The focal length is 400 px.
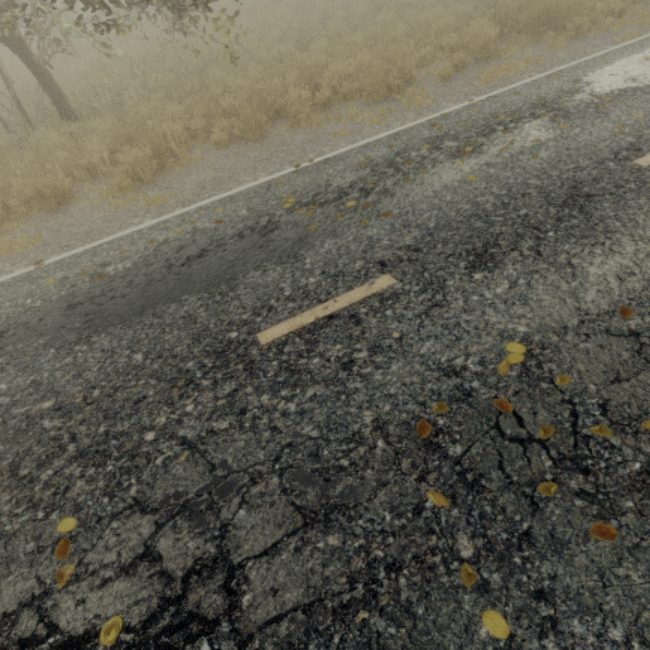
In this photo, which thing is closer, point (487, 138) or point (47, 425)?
point (47, 425)

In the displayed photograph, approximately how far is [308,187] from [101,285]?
3141mm

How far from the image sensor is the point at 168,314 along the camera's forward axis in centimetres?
450

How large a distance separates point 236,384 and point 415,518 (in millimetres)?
1878

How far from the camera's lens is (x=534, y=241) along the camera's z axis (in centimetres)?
419

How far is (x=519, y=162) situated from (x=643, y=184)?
1477 millimetres

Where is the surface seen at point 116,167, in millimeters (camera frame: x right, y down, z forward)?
(-4516, -3404, 9367)

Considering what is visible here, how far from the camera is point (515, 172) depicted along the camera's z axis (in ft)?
17.3

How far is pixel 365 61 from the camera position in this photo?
9339 millimetres

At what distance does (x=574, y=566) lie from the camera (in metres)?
2.16

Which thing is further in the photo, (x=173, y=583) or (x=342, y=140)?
(x=342, y=140)

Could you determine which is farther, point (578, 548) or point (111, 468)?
point (111, 468)

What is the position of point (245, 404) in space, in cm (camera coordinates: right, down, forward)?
(-66, 68, 340)

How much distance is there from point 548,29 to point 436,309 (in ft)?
34.9

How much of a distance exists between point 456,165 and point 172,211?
4.50 m

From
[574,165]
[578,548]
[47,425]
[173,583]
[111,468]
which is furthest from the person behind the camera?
[574,165]

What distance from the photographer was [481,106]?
7.28 metres

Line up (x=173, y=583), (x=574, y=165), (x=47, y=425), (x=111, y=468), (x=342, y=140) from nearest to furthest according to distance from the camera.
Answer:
(x=173, y=583) → (x=111, y=468) → (x=47, y=425) → (x=574, y=165) → (x=342, y=140)

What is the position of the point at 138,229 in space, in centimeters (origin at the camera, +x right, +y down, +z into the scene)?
(-280, -142, 639)

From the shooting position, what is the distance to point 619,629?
6.35ft

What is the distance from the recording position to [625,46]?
322 inches

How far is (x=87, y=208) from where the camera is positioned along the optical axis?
773 centimetres

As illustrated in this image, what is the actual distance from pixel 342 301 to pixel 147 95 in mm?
11684
